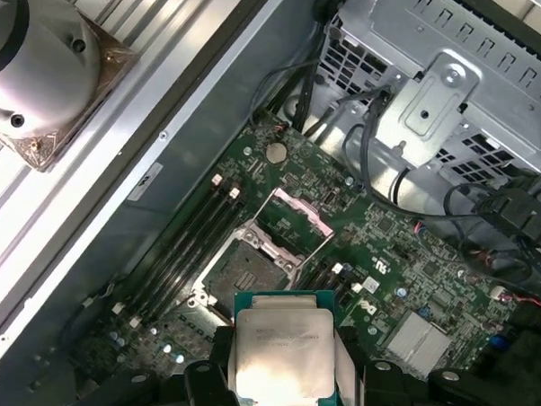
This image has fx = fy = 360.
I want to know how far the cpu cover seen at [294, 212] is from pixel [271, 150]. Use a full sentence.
The cpu cover seen at [294, 212] and pixel [271, 150] sit about 6.2 cm from each other.
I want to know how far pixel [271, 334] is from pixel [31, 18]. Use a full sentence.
Pixel [271, 334] and pixel [31, 18] sit about 31.3 cm from each other.
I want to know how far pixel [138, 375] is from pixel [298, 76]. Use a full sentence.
Pixel [138, 375] and pixel [298, 76] sit about 32.1 cm from each other.
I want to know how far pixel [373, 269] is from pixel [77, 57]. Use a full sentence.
Pixel [373, 269] and pixel [77, 57] sit about 34.3 cm from each other.
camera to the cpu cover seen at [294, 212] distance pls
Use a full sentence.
The cpu cover seen at [294, 212] sits 33.8 cm from the camera.
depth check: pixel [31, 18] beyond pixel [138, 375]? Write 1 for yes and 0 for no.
1
